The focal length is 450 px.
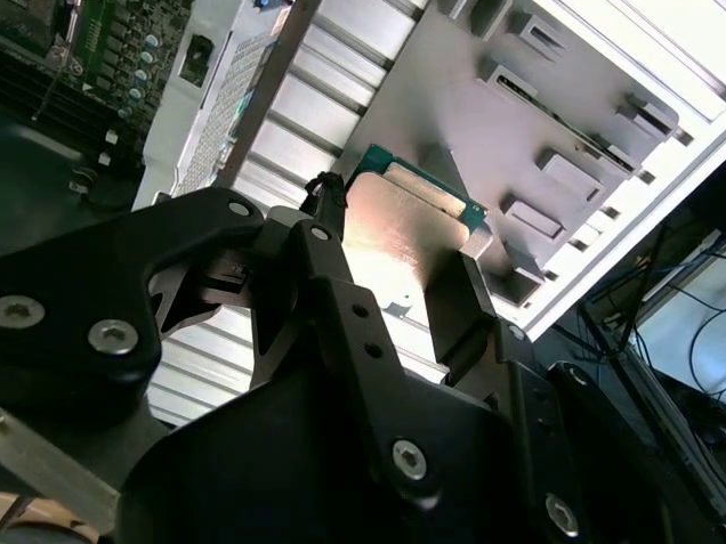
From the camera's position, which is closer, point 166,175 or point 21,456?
point 21,456

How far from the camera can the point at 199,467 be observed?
0.06m

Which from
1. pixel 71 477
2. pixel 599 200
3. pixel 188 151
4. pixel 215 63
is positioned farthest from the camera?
pixel 599 200

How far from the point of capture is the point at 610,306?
137.2 cm

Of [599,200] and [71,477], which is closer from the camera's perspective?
[71,477]

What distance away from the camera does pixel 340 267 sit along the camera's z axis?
10.5 cm

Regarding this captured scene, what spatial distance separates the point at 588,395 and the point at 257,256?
0.287ft

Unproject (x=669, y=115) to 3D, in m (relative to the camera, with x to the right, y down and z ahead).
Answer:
(0.229, -0.117, 0.333)

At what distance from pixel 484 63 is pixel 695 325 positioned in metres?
1.42

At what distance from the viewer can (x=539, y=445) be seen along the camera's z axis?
8.2 centimetres

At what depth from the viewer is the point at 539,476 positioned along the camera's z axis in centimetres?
7.5

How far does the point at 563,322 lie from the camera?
1.35m

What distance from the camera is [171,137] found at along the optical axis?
0.20 metres

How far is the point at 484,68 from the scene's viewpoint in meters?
0.33

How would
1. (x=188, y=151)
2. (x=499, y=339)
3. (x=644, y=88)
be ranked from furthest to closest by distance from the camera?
(x=644, y=88), (x=188, y=151), (x=499, y=339)

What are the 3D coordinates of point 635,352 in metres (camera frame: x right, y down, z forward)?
(0.720, 0.215, 1.190)

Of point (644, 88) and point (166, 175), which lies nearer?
point (166, 175)

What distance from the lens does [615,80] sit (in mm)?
338

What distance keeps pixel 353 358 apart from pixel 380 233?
0.08 metres

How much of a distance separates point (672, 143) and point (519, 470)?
0.40 meters

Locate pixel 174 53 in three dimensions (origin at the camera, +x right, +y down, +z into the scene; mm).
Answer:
(-135, -157, 319)

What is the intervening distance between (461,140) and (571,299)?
0.21 metres

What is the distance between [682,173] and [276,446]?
1.459 ft
